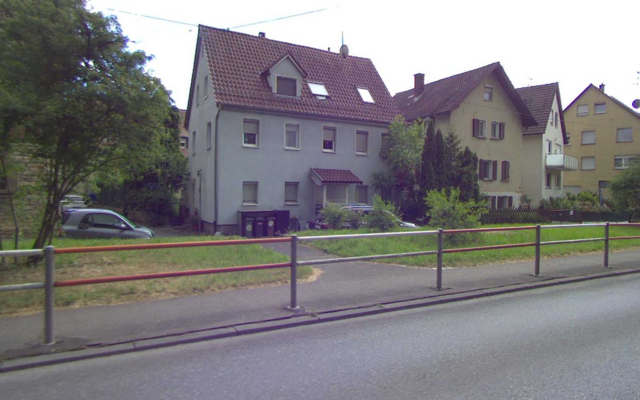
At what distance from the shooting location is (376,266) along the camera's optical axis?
7778 millimetres

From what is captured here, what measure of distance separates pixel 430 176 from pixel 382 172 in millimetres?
2706

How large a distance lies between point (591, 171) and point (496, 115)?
20.0m

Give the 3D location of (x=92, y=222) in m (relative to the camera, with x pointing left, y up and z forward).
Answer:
(6.49, -0.62, 11.71)

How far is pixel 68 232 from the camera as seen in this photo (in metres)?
11.3

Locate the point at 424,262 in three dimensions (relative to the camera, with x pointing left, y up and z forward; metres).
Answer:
(-2.13, -1.21, 8.35)

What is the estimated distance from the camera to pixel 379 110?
23.8 metres

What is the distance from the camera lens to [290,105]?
20.7 meters

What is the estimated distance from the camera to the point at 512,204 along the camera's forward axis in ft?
97.7

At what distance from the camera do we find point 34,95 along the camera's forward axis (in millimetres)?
5527

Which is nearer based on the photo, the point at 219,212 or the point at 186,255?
the point at 186,255

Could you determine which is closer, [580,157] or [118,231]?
[118,231]

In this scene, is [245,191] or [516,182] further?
[516,182]

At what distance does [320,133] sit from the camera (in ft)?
71.7

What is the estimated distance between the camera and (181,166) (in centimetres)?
2465

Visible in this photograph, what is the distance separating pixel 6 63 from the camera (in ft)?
21.7

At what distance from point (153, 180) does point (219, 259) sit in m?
20.4

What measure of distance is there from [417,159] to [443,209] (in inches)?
456

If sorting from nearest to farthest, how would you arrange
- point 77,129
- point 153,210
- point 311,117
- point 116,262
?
point 77,129 < point 116,262 < point 311,117 < point 153,210

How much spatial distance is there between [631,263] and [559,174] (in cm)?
3406

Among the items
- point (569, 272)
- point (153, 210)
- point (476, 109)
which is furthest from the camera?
point (476, 109)

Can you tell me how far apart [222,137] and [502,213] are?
701 inches

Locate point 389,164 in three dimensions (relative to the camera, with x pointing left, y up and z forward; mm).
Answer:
(-3836, 1899, 22429)
